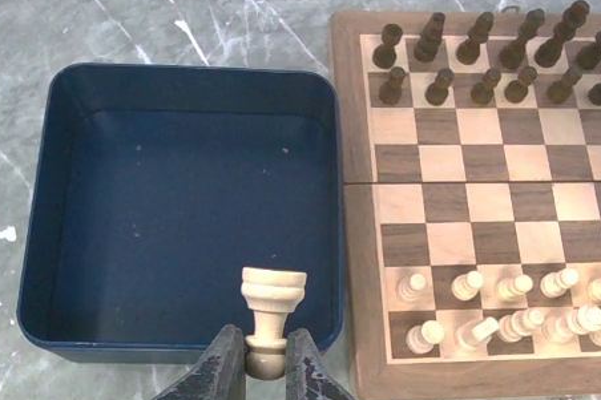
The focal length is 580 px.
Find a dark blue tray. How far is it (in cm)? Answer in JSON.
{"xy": [188, 190], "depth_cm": 40.6}
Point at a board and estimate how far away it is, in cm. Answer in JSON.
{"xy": [504, 188], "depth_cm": 39.4}
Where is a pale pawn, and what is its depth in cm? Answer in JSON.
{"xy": [426, 334], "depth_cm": 33.3}
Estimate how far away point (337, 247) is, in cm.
35.8
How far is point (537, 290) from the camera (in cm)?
37.5
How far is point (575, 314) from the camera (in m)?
0.334
